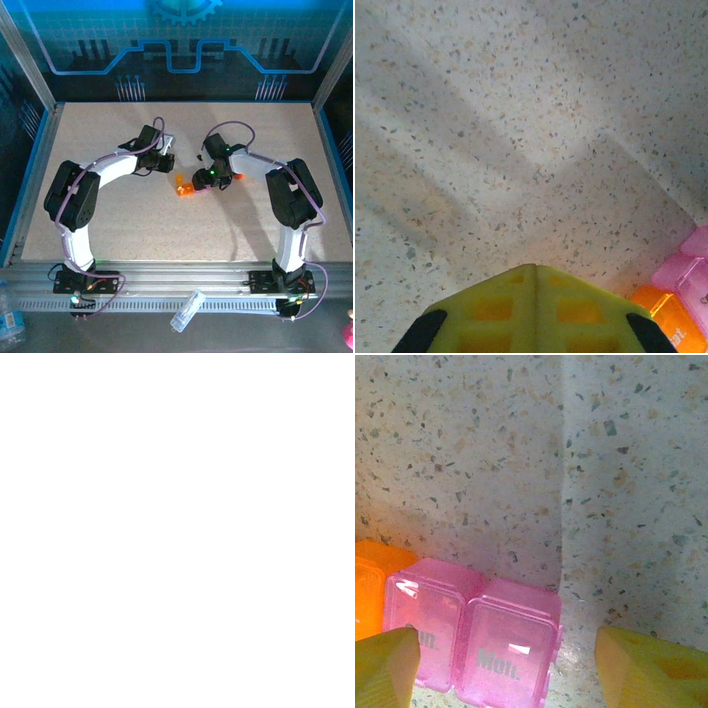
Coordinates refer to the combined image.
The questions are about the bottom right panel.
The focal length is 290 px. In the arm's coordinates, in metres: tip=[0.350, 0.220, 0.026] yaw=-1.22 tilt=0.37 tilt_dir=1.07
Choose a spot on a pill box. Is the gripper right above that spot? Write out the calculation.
Pill box: pixel (435, 624)
Where the gripper would land: (506, 641)
Error right in the image ≈ -0.021 m
Error up in the image ≈ 0.008 m
Image right, in the arm's axes = (cos(yaw), sin(yaw)) = (cos(-1.22), sin(-1.22)) = (0.344, -0.939)
Image up, in the arm's axes = (-sin(yaw), cos(yaw)) = (0.939, 0.344)
Move = error right × image right + error up × image up = -0.021 × (0.344, -0.939) + 0.008 × (0.939, 0.344) = (0.000, 0.022) m
Goal = tip + move = (0.350, 0.220) + (0.000, 0.022) = (0.350, 0.242) m
Distance to move = √(0.000² + 0.022²) = 0.022 m
Lined up (within 0.02 m)? 0.022 ≥ 0.02, so no
